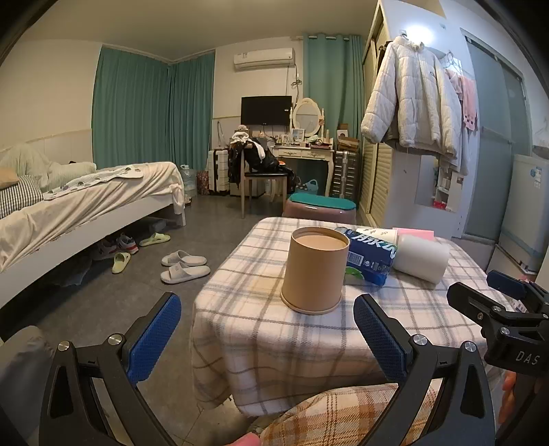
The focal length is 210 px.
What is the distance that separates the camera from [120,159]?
2411 mm

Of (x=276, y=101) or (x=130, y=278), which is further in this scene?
(x=276, y=101)

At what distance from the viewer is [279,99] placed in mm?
2475

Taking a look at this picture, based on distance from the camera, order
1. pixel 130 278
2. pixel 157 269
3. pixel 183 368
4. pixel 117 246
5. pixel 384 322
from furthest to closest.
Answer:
pixel 117 246
pixel 157 269
pixel 130 278
pixel 183 368
pixel 384 322

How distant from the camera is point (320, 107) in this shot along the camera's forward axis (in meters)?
2.375

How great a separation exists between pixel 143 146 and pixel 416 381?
3.726 meters

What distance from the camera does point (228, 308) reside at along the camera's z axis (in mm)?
257

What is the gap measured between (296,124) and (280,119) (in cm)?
25.2

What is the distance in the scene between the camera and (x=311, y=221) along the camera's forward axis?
555 mm

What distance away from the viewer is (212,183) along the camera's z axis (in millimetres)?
2901

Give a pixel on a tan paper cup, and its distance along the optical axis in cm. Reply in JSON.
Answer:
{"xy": [314, 271], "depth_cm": 23.2}

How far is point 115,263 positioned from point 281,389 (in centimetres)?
138.1

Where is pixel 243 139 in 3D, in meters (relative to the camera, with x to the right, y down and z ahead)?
(-0.232, -0.930, 1.912)

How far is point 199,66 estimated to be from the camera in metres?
2.625

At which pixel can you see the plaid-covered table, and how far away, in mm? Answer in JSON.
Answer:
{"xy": [275, 329], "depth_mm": 226}

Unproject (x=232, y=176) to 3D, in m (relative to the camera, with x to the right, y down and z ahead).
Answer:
(-0.345, -0.589, 2.072)

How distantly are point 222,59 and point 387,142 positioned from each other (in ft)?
10.050

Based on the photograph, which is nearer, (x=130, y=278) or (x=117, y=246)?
(x=130, y=278)

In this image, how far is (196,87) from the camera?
9.166 feet

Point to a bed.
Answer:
(69, 213)
